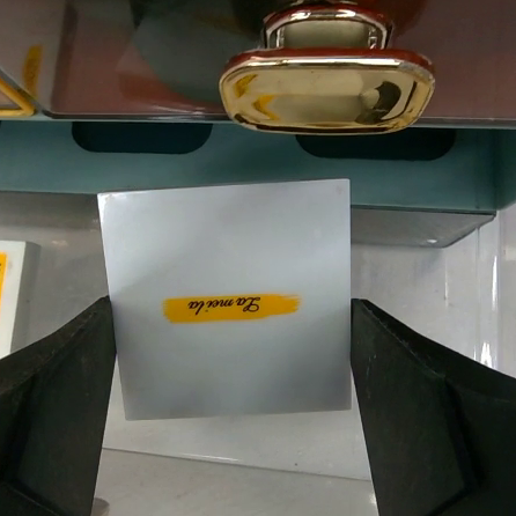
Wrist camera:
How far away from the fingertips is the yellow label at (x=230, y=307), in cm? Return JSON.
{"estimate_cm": 1.0}
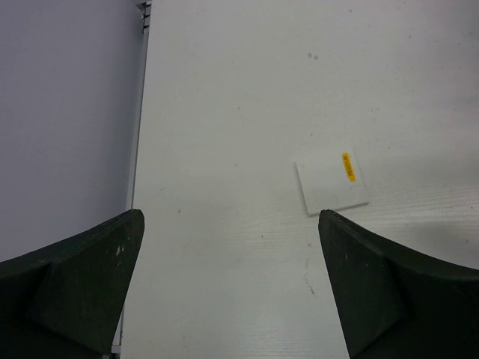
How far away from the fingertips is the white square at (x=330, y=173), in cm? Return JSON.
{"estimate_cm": 25.3}
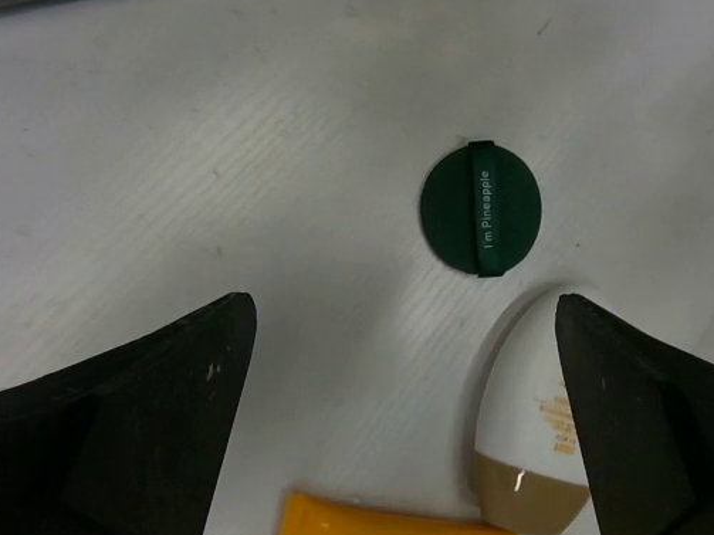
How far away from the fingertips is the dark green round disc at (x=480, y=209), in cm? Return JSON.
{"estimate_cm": 7.5}
